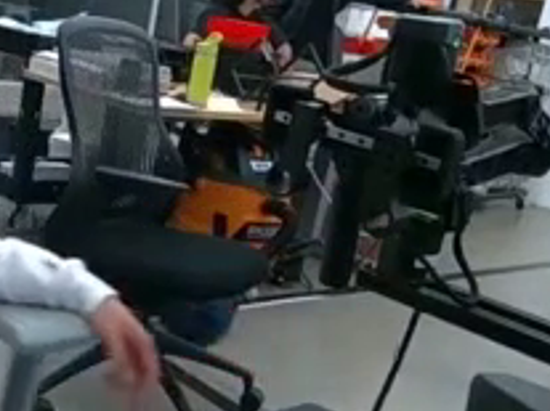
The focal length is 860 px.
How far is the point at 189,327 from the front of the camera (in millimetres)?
2772

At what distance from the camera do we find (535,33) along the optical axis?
5127mm

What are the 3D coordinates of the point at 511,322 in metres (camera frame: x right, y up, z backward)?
(0.219, -0.114, -0.877)

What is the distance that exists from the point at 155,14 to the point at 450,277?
4446 millimetres

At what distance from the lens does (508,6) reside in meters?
5.286

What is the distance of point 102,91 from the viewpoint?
2500 millimetres

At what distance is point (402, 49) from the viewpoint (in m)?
0.876

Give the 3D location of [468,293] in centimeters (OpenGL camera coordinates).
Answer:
(19.3, -9.3, -94.0)

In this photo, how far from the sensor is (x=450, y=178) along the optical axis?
2.912ft

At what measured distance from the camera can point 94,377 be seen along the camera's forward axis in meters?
2.405

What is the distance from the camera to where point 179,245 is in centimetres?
225.9

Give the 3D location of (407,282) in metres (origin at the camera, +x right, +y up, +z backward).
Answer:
(0.131, -0.081, -0.931)

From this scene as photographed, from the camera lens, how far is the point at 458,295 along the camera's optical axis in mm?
927
